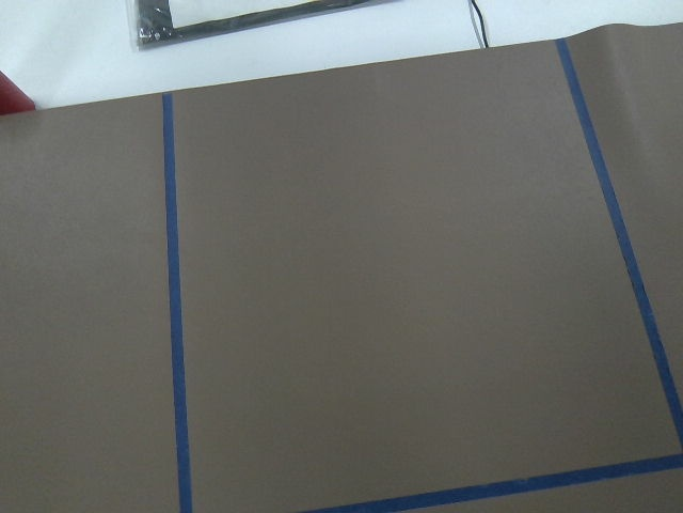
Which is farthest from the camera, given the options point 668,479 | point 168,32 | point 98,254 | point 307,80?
point 168,32

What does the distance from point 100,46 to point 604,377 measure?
0.662 meters

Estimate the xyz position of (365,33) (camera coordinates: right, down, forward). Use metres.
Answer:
(0.029, -0.274, 0.604)

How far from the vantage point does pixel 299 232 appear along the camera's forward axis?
1.462 feet

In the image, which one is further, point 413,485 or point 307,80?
point 307,80

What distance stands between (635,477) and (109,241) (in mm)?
479

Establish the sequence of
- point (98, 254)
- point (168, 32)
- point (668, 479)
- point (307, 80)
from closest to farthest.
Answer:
1. point (668, 479)
2. point (98, 254)
3. point (307, 80)
4. point (168, 32)

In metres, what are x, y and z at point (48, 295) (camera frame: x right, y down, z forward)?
(-0.259, 0.032, 0.437)

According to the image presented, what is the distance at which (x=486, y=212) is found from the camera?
445 millimetres

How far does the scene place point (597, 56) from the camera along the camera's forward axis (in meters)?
0.484

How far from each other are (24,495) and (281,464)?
0.677 feet

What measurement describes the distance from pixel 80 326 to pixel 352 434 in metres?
0.250

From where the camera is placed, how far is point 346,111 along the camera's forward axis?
477mm

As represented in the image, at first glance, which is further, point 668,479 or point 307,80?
point 307,80

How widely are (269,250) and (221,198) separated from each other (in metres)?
0.069

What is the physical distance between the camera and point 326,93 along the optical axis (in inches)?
19.01

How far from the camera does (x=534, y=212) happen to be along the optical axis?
44.3 centimetres

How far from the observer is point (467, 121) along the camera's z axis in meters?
0.470

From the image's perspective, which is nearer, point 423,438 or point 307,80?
point 423,438

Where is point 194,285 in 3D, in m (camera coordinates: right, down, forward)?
(-0.129, 0.023, 0.435)

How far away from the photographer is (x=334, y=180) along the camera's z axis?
45.8 cm

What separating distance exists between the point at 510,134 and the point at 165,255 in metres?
0.336

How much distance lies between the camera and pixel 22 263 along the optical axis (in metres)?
0.446
